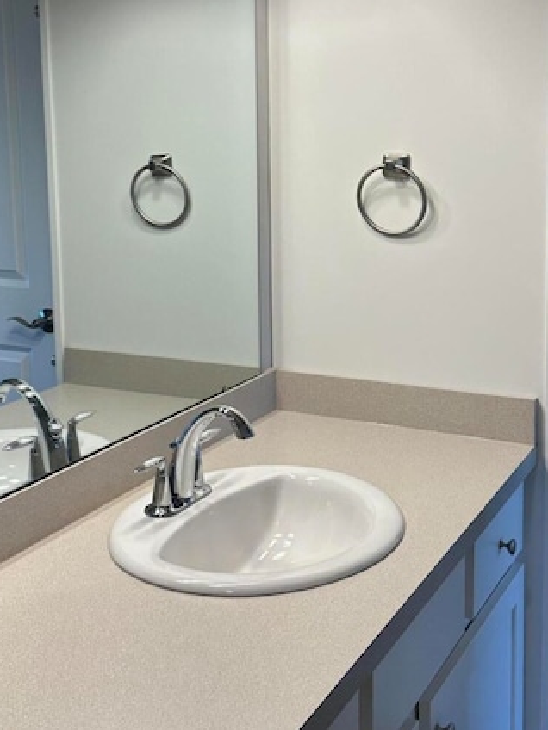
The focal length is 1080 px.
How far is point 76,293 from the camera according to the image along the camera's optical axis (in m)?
1.76

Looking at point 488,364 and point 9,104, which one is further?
point 488,364

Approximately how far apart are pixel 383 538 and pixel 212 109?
0.93 metres

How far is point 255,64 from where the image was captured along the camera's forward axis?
2177mm

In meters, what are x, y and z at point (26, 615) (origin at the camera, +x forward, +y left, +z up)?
(1.40, 0.32, -0.32)

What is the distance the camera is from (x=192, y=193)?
2.04 meters

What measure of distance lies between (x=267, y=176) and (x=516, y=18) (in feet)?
1.95

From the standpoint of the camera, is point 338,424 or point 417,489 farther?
point 338,424

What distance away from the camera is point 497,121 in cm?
202

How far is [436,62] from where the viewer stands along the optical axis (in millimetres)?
2045

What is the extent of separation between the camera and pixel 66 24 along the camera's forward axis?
1681 millimetres

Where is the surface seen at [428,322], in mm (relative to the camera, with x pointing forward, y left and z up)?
(2171, -308, 86)

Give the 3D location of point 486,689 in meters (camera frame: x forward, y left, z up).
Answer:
(1.96, -0.37, -0.57)

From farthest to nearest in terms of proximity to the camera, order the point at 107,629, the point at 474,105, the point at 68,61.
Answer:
1. the point at 474,105
2. the point at 68,61
3. the point at 107,629

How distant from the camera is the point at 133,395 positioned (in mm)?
1900

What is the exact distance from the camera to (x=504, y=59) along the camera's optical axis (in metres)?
1.99

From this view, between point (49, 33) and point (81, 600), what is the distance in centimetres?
86

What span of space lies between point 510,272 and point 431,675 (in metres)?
0.79

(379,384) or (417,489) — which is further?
(379,384)

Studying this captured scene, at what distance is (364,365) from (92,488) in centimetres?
72

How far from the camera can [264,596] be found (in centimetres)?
146

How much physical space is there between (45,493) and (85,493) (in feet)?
0.34

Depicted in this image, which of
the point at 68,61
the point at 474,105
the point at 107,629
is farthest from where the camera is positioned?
the point at 474,105
